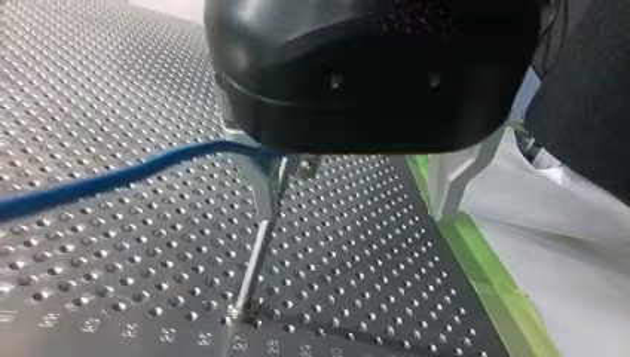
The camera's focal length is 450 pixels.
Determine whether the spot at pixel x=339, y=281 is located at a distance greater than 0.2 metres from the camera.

yep

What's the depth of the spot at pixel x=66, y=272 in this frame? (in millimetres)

From the viewpoint of this photo, the spot at pixel x=66, y=272 is 264 millimetres away.

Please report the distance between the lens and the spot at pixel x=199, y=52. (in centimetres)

The distance from the camera to the spot at pixel x=199, y=52 is 66.0 centimetres.

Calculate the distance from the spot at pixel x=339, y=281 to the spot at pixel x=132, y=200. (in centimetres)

Going straight from the spot at pixel x=339, y=281 to the spot at pixel x=132, y=200 covers 16.5 centimetres.

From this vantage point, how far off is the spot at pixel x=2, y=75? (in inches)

The spot at pixel x=2, y=75 appears at a camera distance of 16.9 inches.

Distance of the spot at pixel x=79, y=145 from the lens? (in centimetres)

The distance from the camera to the spot at pixel x=79, y=145 is 37.5 centimetres.

